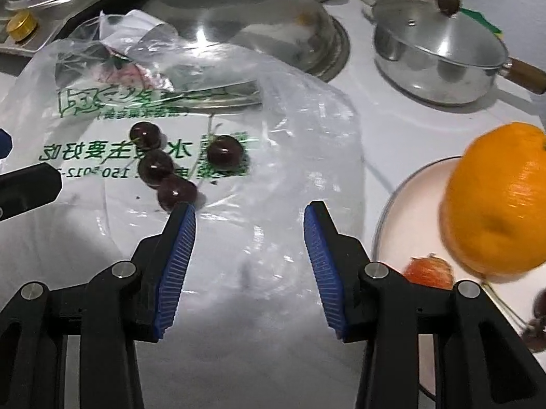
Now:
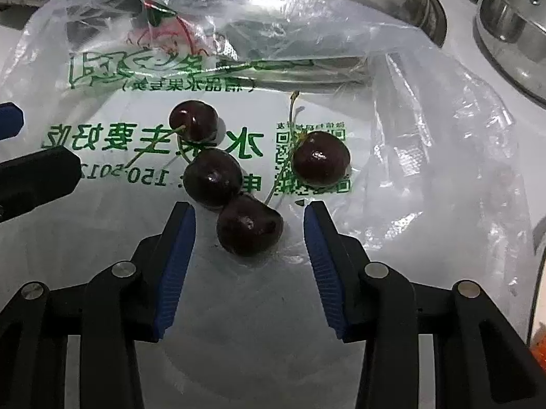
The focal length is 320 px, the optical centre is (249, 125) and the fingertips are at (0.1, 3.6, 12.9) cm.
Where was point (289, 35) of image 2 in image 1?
[205, 72]
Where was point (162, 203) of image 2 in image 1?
[126, 190]
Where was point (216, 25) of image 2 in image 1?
[160, 68]
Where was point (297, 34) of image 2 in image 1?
[209, 71]
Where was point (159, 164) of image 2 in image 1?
[123, 164]
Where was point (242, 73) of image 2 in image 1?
[179, 102]
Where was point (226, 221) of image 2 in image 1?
[163, 194]
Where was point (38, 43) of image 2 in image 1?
[32, 84]
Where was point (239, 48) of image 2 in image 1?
[175, 84]
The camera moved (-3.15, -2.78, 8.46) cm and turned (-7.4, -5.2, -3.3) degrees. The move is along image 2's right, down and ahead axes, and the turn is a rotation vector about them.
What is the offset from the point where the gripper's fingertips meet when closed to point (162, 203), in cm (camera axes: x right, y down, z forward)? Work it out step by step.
Match in image 1: (126, 190)
Lens distortion: small
Corrected for the turn = (126, 190) rotated by (7.4, 5.2, 3.3) degrees = (158, 141)
Shift in y = 141 - 203 = -62 px
Pixels from centre = 141 - 125 = 16 px
Depth = (focal length * move down - pixels from centre * move ahead) / shift = (320 * (-2.78) - 16 * 8.46) / (-62) = (-889.6 - 135.36) / (-62) = -1024.96 / (-62) = 16.5 cm
Right of the camera: about -4.8 cm
Down from the camera: about 4.3 cm
Offset = (right, down, depth) - fingertips = (-4.8, 4.3, 16.5) - (0.1, 3.6, 12.9) = (-4.9, 0.7, 3.6) cm
Between the fingers? no
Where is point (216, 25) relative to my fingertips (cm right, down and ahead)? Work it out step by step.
Match in image 1: (160, 68)
Lens distortion: too large to triangulate
Estimated depth: about 19.0 cm
Right of the camera: about -2.1 cm
Down from the camera: about -6.2 cm
Offset = (right, down, depth) - fingertips = (-2.1, -6.2, 19.0) - (0.1, 3.6, 12.9) = (-2.2, -9.8, 6.1) cm
Between the fingers? no
